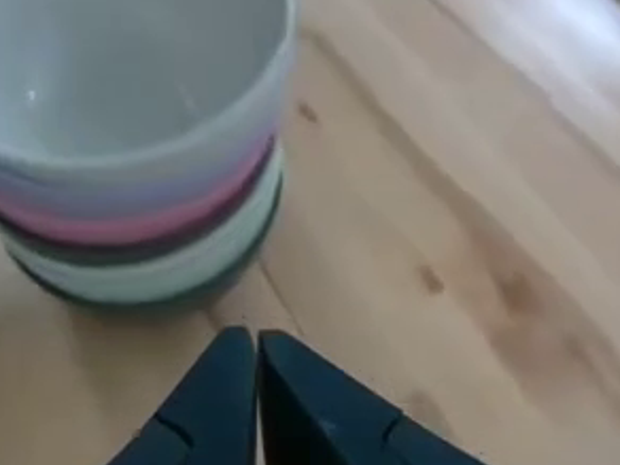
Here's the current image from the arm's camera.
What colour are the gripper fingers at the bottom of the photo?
Very dark blue or black
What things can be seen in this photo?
A stack of bowls, a wooden surface and the dark fingers of a gripper are in view.
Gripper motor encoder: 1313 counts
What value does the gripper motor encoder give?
The gripper motor encoder reads 1313 counts.
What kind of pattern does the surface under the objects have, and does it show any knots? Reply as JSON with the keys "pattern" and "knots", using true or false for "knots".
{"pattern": "wood grain", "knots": true}
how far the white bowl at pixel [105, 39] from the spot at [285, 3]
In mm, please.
100
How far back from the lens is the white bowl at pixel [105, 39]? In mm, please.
321
